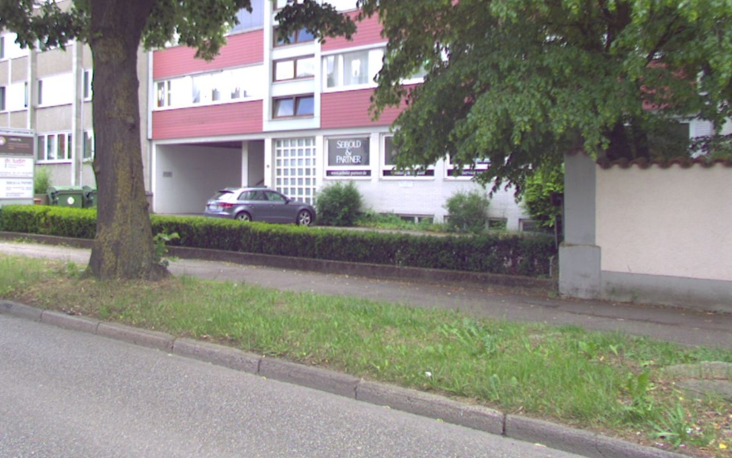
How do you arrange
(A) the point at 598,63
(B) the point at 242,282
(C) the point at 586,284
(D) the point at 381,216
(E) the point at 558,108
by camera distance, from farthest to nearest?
(D) the point at 381,216 → (B) the point at 242,282 → (C) the point at 586,284 → (A) the point at 598,63 → (E) the point at 558,108

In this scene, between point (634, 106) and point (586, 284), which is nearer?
point (634, 106)

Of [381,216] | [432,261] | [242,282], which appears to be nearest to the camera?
[242,282]

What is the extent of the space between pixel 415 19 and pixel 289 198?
18.6 metres

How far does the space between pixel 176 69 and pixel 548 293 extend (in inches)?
1025

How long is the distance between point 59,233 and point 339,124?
40.5 ft

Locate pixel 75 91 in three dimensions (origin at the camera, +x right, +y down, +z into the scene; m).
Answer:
(-15.74, -7.23, 34.35)

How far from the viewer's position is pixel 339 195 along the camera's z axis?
81.2ft

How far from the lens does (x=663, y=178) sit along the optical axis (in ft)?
28.5

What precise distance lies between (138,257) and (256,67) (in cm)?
2127

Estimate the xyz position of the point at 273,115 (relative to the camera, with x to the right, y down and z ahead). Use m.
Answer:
(-3.98, -4.72, 28.22)

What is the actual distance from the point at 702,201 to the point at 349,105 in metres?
18.4

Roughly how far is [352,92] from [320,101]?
1583 millimetres

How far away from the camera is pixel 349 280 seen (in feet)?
35.6

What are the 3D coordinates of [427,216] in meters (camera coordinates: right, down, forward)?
(2.11, -0.45, 24.44)

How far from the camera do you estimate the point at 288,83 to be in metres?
27.6

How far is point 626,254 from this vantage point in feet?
29.4

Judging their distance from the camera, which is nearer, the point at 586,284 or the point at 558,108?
the point at 558,108

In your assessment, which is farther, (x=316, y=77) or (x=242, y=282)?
(x=316, y=77)

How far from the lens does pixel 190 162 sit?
114ft

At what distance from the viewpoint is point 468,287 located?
33.4 feet

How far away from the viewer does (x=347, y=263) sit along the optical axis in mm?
11386

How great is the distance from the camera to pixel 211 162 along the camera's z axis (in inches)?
1416
